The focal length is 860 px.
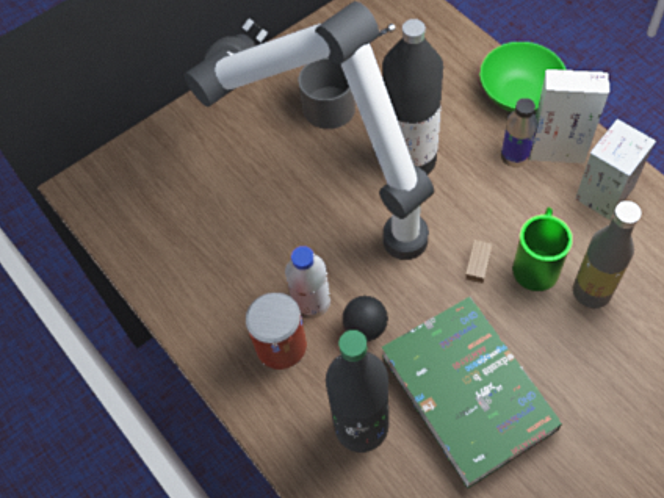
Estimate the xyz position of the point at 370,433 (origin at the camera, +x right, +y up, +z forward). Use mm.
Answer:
(50, -237, 1121)

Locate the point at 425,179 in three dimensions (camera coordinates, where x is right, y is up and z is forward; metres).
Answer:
(0.130, 0.097, 1.198)

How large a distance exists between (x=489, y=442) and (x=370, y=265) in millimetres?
328

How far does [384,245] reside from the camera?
4.368 ft

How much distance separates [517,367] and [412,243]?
244mm

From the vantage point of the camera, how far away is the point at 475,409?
1176mm

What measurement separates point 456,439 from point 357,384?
229 mm

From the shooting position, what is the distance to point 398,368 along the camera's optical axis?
3.975 feet

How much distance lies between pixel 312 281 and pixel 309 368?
140mm

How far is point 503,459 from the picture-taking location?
1.142 meters

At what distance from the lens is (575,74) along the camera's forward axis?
49.14 inches

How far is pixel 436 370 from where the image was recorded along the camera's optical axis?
120.7 cm

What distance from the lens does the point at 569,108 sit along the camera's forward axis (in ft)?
4.176

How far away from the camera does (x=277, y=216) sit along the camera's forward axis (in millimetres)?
1381

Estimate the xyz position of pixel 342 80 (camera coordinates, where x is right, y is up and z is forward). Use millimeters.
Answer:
(17, 288, 1469)

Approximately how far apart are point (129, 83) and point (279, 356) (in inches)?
24.58

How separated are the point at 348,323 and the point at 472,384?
0.632ft

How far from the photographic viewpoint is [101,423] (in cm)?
214.5
